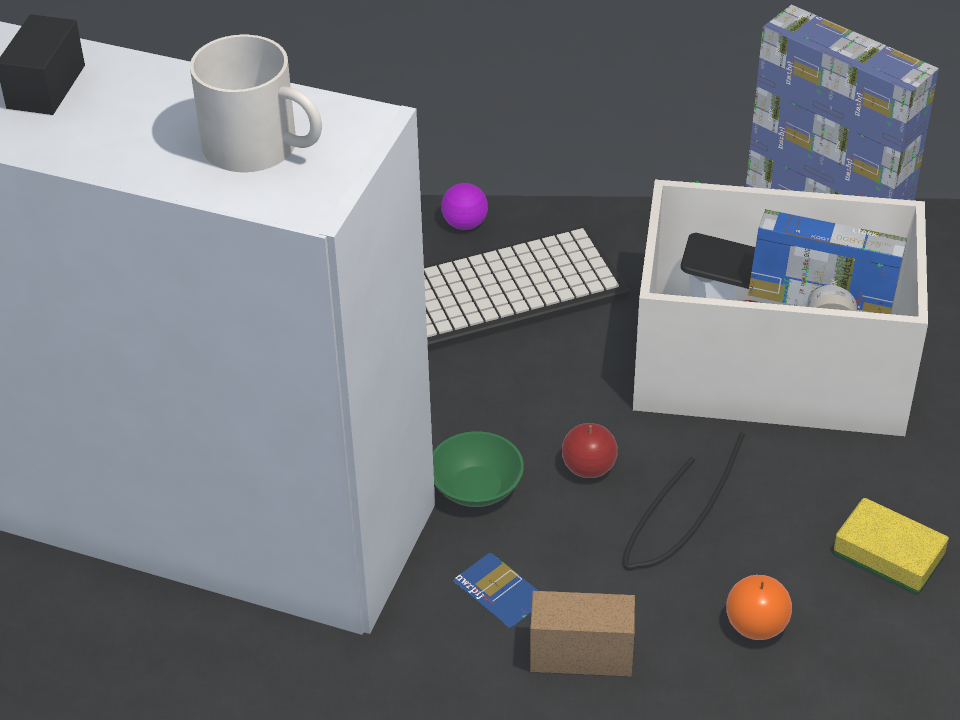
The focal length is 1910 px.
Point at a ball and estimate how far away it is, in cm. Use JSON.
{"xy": [464, 206], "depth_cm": 232.0}
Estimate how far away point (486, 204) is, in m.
2.34
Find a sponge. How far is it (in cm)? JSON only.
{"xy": [890, 545], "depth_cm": 194.8}
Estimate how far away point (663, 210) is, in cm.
217.5
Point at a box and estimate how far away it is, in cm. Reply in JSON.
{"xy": [824, 260], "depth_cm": 202.6}
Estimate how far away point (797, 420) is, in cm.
210.8
